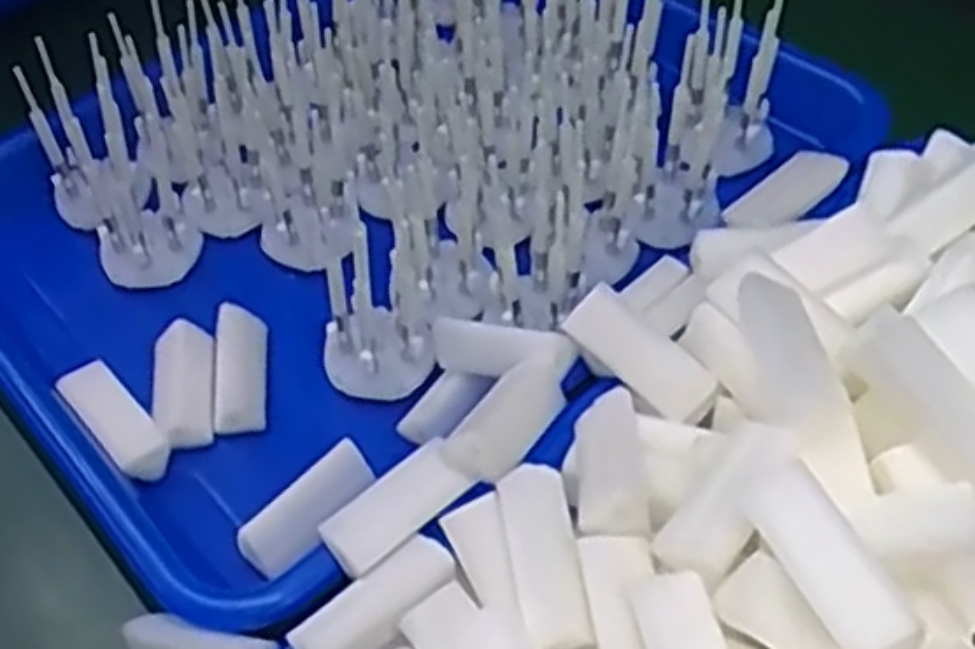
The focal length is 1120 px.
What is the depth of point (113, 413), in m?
0.367
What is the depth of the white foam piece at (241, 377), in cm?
39.0
